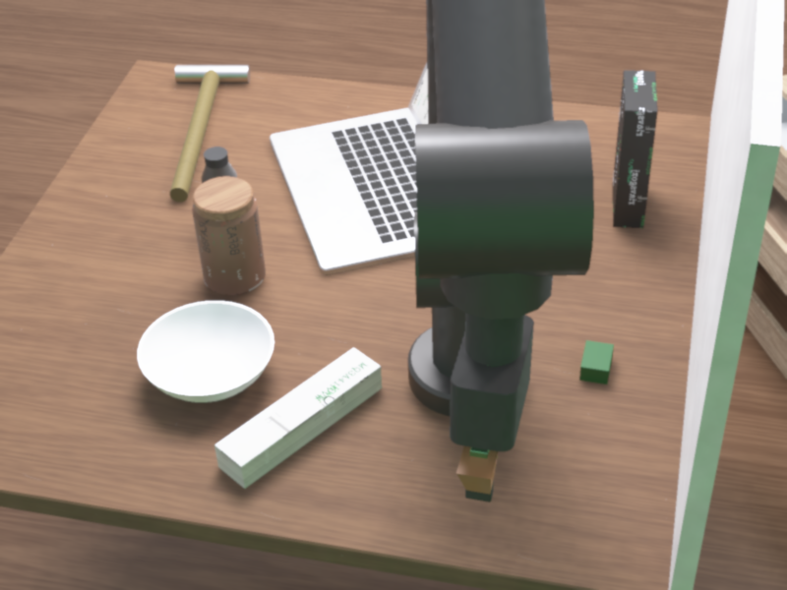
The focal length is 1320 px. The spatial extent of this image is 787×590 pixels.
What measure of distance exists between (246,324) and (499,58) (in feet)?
2.500

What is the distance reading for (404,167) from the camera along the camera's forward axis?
5.910 ft

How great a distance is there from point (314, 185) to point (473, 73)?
3.078 ft

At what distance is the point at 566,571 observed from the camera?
4.289 ft

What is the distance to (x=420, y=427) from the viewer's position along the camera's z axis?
1.458 meters

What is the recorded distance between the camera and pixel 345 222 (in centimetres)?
171.5

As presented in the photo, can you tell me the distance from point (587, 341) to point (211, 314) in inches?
17.39

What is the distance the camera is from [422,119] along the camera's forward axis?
1.864m

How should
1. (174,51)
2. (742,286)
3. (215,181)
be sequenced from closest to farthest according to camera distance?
(742,286) < (215,181) < (174,51)

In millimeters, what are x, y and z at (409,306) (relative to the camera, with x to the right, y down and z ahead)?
(20, 14, 1608)

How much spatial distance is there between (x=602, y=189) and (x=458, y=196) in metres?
0.991

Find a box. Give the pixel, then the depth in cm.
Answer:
[635,147], 162.4 cm

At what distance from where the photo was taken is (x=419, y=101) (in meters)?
1.878

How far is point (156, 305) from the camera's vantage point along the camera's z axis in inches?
63.94

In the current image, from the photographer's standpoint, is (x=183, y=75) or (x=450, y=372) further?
(x=183, y=75)

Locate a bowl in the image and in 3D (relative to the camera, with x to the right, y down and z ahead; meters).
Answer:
(206, 350), at (-0.221, 0.066, 1.554)

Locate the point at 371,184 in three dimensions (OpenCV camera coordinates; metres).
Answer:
(-0.030, -0.149, 1.774)

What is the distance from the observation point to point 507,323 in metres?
0.904

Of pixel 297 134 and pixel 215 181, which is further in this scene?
pixel 297 134
